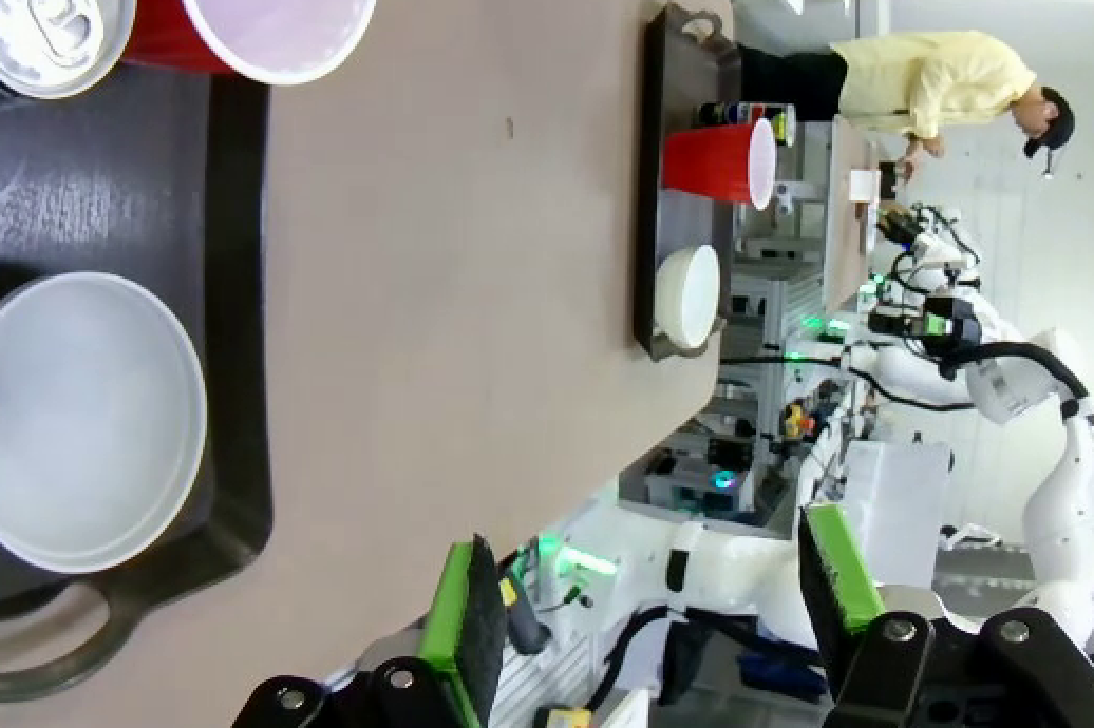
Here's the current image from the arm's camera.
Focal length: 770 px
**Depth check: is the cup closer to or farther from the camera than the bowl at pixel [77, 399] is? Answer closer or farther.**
farther

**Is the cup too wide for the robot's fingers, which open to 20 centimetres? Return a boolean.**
False

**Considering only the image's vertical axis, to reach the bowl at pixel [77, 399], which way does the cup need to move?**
down

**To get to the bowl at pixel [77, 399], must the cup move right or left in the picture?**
left

